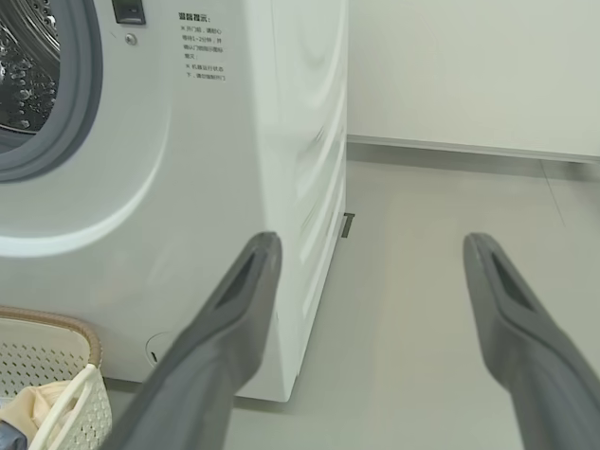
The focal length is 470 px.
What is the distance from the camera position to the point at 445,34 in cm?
86.9

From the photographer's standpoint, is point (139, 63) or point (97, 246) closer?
point (139, 63)

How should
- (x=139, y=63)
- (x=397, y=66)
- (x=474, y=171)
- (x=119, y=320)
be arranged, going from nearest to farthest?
1. (x=139, y=63)
2. (x=119, y=320)
3. (x=397, y=66)
4. (x=474, y=171)

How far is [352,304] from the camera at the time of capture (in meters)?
0.718

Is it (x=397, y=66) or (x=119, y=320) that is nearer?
(x=119, y=320)

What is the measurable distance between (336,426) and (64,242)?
14.17 inches

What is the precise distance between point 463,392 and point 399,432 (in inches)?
4.12

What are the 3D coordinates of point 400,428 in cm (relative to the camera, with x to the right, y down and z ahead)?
(12.1, 24.6, 54.0)

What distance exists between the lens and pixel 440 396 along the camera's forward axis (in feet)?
1.872

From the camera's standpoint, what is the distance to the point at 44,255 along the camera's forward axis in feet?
1.574

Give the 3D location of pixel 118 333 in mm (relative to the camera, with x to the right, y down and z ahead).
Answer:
(-198, 119, 529)

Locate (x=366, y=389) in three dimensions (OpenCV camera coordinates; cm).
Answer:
(8.6, 21.4, 58.9)

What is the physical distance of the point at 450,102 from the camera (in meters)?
0.936

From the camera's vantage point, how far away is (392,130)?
0.996 m

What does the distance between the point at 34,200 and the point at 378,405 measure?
442mm

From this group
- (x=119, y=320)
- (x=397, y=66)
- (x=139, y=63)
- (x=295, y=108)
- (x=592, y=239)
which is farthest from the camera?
(x=397, y=66)

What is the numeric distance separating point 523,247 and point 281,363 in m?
0.538

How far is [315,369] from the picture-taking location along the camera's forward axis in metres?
0.623

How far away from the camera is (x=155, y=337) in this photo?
1.710ft

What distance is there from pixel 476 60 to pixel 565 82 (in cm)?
18.5

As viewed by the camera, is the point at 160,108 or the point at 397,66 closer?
the point at 160,108

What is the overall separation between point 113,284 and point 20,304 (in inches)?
5.01

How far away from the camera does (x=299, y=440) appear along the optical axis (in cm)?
53.9
